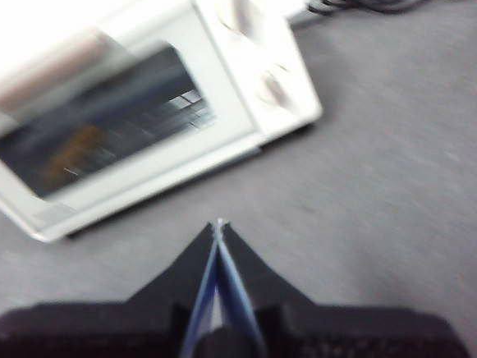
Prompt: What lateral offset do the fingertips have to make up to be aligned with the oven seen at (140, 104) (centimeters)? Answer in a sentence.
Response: Taken left-right from the claw, the oven seen at (140, 104) is located 7.7 cm to the left.

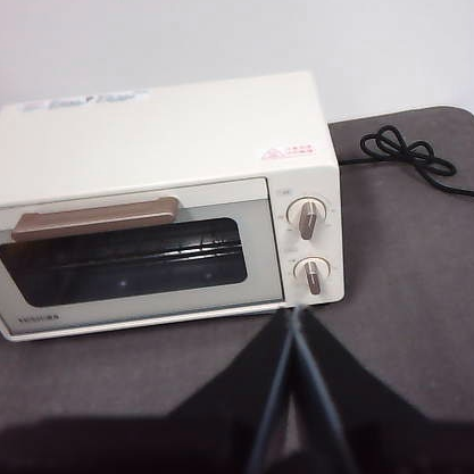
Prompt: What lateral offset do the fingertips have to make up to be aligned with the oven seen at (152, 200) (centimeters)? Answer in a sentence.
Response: Taken left-right from the claw, the oven seen at (152, 200) is located 12.5 cm to the left.

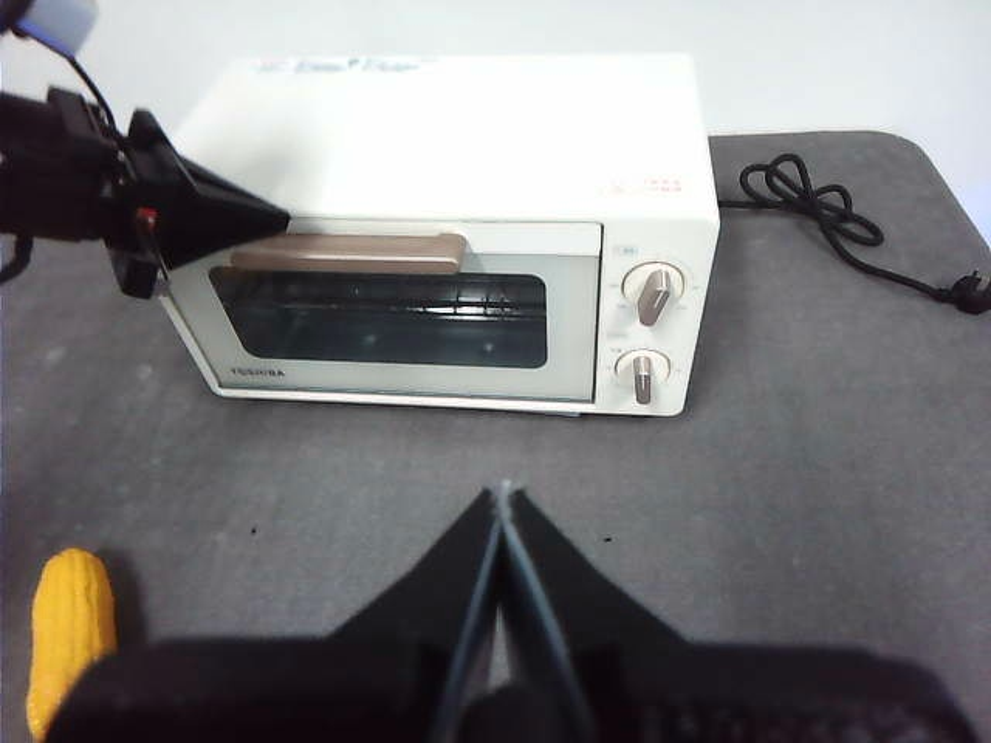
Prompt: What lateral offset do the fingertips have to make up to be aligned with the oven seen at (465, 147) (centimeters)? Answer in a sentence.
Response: Taken left-right from the claw, the oven seen at (465, 147) is located 2.6 cm to the left.

